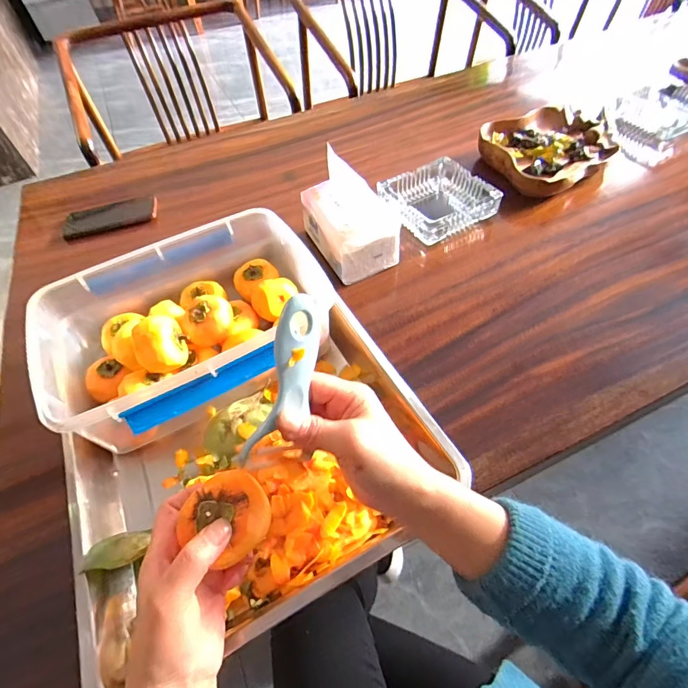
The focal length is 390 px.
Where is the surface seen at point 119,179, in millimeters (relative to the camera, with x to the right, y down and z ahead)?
(-463, -339, 803)

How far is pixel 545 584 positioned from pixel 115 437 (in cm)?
42.5

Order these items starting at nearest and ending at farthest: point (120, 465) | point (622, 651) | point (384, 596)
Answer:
point (622, 651)
point (120, 465)
point (384, 596)

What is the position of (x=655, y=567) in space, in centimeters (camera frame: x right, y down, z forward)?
(79.9, 57.2, 99.9)

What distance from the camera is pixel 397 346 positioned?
50.7 cm

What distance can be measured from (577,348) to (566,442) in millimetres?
137

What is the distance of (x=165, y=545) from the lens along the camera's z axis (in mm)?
271

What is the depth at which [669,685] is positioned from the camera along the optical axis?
22.8 cm

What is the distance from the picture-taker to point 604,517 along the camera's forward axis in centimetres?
105.6

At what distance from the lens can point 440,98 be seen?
3.088 ft

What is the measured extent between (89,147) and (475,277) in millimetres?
1052

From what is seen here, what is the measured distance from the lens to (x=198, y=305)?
452mm

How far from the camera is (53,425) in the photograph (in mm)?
353

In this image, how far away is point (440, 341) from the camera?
51.1cm

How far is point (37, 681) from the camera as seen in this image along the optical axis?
38.4cm

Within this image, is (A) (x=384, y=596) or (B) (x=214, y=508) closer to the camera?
(B) (x=214, y=508)

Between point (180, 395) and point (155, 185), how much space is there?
0.574 metres

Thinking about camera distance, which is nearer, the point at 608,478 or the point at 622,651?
the point at 622,651

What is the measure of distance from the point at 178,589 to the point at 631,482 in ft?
4.292

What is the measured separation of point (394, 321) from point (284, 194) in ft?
1.259

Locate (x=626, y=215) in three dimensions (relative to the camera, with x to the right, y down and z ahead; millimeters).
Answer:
(461, -209, 637)

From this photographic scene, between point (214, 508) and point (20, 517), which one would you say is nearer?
point (214, 508)

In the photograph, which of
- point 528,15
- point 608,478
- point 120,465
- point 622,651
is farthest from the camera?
point 528,15
